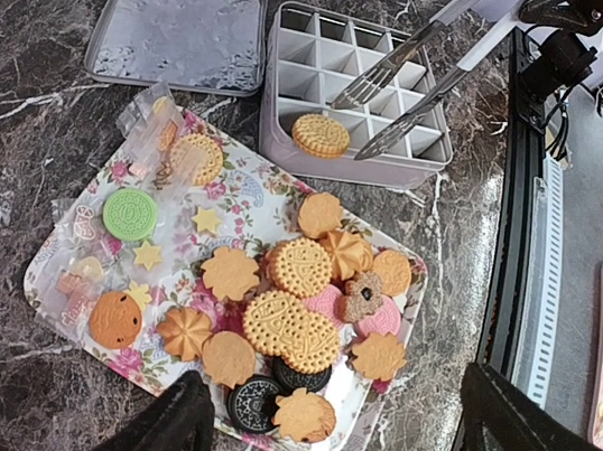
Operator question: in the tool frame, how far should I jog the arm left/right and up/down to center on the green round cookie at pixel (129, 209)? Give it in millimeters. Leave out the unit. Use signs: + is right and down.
(-161, 41)
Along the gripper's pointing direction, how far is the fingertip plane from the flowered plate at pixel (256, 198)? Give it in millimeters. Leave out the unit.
235
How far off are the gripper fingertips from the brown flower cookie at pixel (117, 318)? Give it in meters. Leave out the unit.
0.218
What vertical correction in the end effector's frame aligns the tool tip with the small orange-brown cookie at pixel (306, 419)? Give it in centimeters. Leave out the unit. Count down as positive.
17.0
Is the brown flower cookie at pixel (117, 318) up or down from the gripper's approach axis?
down
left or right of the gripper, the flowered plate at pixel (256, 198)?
left
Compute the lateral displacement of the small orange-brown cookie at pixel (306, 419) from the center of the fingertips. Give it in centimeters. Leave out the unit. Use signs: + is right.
-2.0
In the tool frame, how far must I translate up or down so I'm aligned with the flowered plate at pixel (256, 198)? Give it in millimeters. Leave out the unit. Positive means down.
57
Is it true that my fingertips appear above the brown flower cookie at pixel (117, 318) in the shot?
no
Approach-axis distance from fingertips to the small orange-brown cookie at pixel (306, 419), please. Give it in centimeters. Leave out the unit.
9.4
